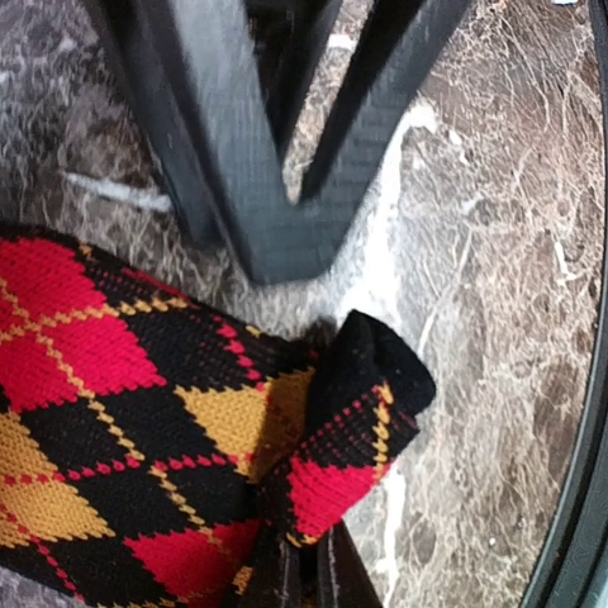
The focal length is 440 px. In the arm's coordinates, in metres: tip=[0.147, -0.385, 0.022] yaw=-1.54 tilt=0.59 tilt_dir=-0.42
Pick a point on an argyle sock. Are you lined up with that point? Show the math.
Argyle sock: pixel (110, 436)
Where the gripper would land: (292, 513)
Gap right in the picture ≈ -0.042 m
Gap up in the picture ≈ 0.024 m
Picture right, in the arm's axes = (cos(yaw), sin(yaw)) = (cos(-1.54), sin(-1.54)) = (0.031, -1.000)
Picture up, in the arm's axes = (-sin(yaw), cos(yaw)) = (1.000, 0.031)
Move = gap right · picture right + gap up · picture up = -0.042 · (0.031, -1.000) + 0.024 · (1.000, 0.031) = (0.023, 0.043) m
Target = tip + move = (0.147, -0.385) + (0.023, 0.043) = (0.170, -0.342) m
Length of the move = √(0.023² + 0.043²) = 0.049 m
Lined up (within 0.02 m)? 0.049 ≥ 0.02, so no
